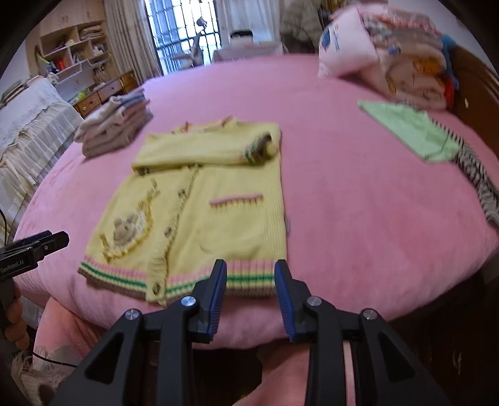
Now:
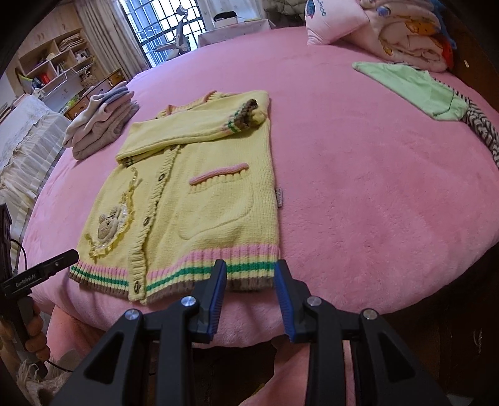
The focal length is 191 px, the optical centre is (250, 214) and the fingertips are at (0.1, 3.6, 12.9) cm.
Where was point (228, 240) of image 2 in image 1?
[247, 257]
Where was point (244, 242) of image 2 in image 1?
[260, 259]
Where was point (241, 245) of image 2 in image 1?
[258, 261]
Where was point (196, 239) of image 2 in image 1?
[217, 252]
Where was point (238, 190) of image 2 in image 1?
[255, 216]
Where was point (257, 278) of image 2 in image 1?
[271, 287]
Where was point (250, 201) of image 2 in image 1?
[265, 227]
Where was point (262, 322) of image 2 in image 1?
[266, 324]
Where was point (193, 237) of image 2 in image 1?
[214, 251]
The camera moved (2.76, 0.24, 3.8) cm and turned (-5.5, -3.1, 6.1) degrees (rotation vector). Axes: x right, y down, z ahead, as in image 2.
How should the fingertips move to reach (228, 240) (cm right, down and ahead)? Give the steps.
Match in image 1: (247, 257)
Lens distortion: small
With the camera's turn undone = (247, 257) rotated by (5.5, 3.1, -6.1) degrees = (261, 238)
Disparity in x = 261 − 228 = 33 px
Pixels from centre = 261 − 250 = 11 px
Depth = (focal length × move right − pixels from centre × move ahead) / disparity = (191 × 2.76 − 11 × 3.8) / 33 = (527.16 − 41.8) / 33 = 485.36 / 33 = 14.7 cm
Right of the camera = (x − centre x) × depth / focal length = (228 − 250) × 14.7 / 191 = -1.7 cm
Down from the camera = (y − centre y) × depth / focal length = (240 − 214) × 14.7 / 191 = 2.0 cm
From the fingertips = (right, down, depth) − fingertips = (-1.7, 2.0, 14.7) − (0.1, 3.6, 12.9) = (-1.8, -1.6, 1.8) cm
Would closing now pinch that exact spot? no
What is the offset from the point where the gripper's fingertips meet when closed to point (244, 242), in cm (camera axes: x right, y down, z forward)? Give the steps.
Match in image 1: (260, 259)
Lens distortion: small
With the camera's turn undone = (260, 259) rotated by (5.5, 3.1, -6.1) degrees = (274, 238)
Disparity in x = 274 − 244 = 30 px
Pixels from centre = 274 − 250 = 24 px
Depth = (focal length × move right − pixels from centre × move ahead) / disparity = (191 × 2.76 − 24 × 3.8) / 30 = (527.16 − 91.2) / 30 = 435.96 / 30 = 14.5 cm
Right of the camera = (x − centre x) × depth / focal length = (244 − 250) × 14.5 / 191 = -0.5 cm
Down from the camera = (y − centre y) × depth / focal length = (242 − 214) × 14.5 / 191 = 2.1 cm
From the fingertips = (right, down, depth) − fingertips = (-0.5, 2.1, 14.5) − (0.1, 3.6, 12.9) = (-0.6, -1.5, 1.6) cm
Would closing now pinch that exact spot? no
